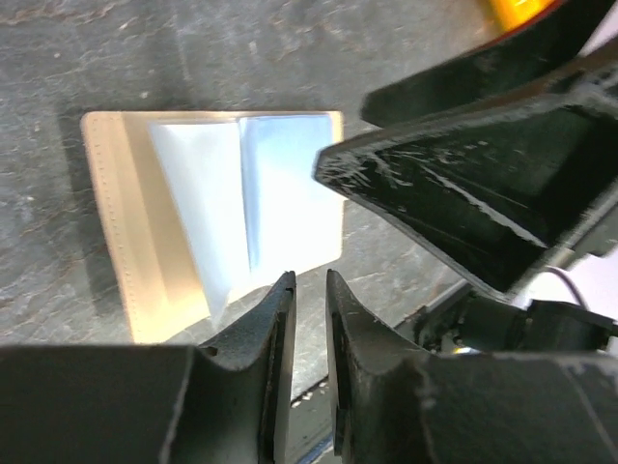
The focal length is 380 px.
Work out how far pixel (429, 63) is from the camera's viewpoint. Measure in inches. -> 12 in from the camera.
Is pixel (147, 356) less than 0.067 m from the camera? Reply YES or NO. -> YES
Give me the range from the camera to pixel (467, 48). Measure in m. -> Approximately 0.36 m.
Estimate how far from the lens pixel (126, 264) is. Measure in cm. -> 17 cm, roughly.
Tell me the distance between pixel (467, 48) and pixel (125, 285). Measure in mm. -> It's about 357 mm.
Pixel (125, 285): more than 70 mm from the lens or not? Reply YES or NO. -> YES
